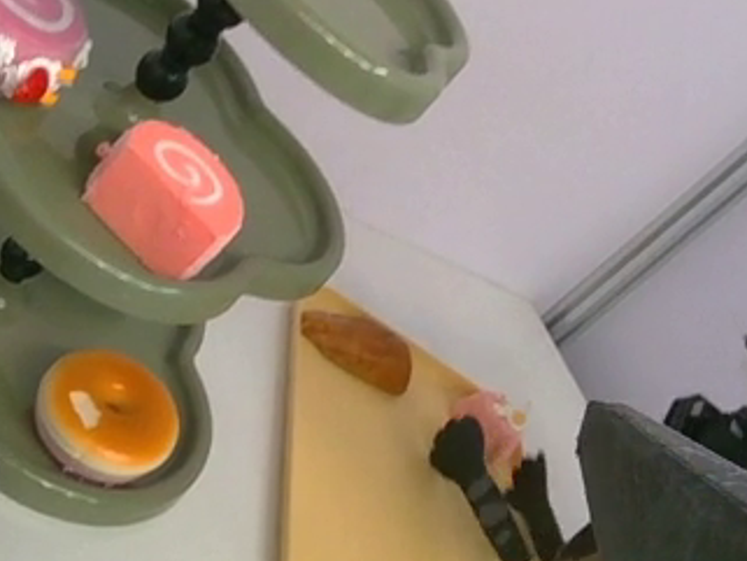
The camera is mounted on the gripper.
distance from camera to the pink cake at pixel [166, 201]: 38.8 centimeters
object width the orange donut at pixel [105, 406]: 6.9 centimeters
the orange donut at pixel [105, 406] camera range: 47.3 centimeters
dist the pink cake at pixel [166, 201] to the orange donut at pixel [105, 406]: 12.9 centimeters
